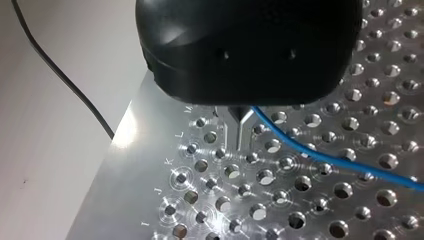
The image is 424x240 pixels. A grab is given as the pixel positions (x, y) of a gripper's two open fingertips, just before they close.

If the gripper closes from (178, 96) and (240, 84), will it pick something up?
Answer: No

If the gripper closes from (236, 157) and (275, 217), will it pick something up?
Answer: No

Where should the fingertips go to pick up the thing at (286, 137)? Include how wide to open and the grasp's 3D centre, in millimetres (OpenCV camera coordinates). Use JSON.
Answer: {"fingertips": [[246, 137], [294, 129]], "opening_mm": 28, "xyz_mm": [32, 2, 175]}

